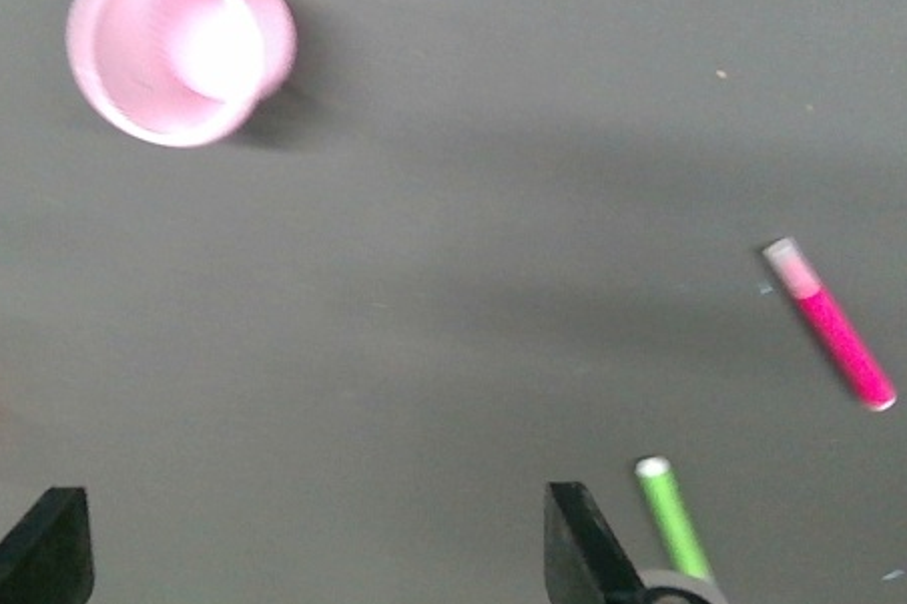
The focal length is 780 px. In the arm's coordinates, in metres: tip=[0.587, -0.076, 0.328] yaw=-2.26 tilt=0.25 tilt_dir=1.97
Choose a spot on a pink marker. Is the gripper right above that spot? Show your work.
Pink marker: at (815, 302)
Where the gripper would land: (414, 179)
Offset right in the image ≈ 0.244 m
Offset up in the image ≈ -0.073 m
Image right, in the arm's axes = (cos(yaw), sin(yaw)) = (cos(-2.26), sin(-2.26)) = (-0.636, -0.772)
Image up, in the arm's axes = (-sin(yaw), cos(yaw)) = (0.772, -0.636)
Move = offset right × image right + offset up × image up = 0.244 × (-0.636, -0.772) + (-0.073) × (0.772, -0.636) = (-0.212, -0.142) m
Goal = tip + move = (0.587, -0.076) + (-0.212, -0.142) = (0.375, -0.218) m
Length of the move = √((-0.212)² + (-0.142)²) = 0.255 m
Lined up (within 0.02 m)? 0.255 ≥ 0.02, so no
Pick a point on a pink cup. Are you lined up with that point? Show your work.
Pink cup: at (183, 43)
Where the gripper would land: (414, 179)
Offset right in the image ≈ -0.133 m
Offset up in the image ≈ 0.085 m
Image right, in the arm's axes = (cos(yaw), sin(yaw)) = (cos(-2.26), sin(-2.26)) = (-0.636, -0.772)
Image up, in the arm's axes = (-sin(yaw), cos(yaw)) = (0.772, -0.636)
Move = offset right × image right + offset up × image up = -0.133 × (-0.636, -0.772) + 0.085 × (0.772, -0.636) = (0.150, 0.049) m
Goal = tip + move = (0.587, -0.076) + (0.150, 0.049) = (0.737, -0.027) m
Length of the move = √(0.150² + 0.049²) = 0.158 m
Lined up (within 0.02 m)? 0.158 ≥ 0.02, so no
